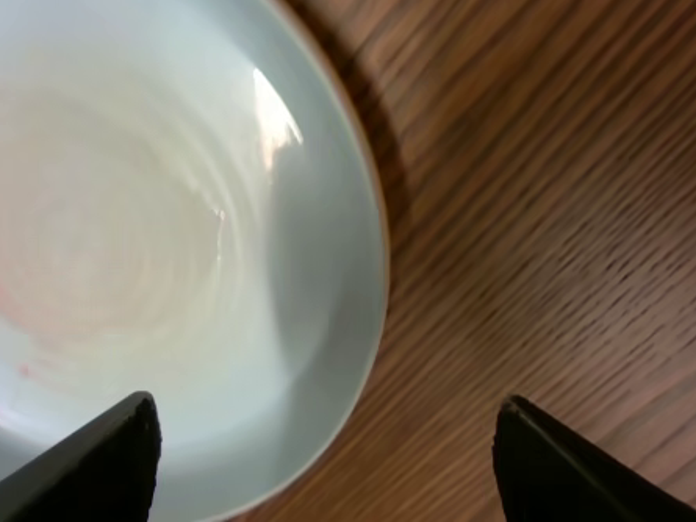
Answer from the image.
What's the left/right, up/down, in/out move that gets the jaws onto the plate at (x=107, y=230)? No need to be exact. Don't use digits.
Left seven centimetres, then up one centimetre, then forward seven centimetres.

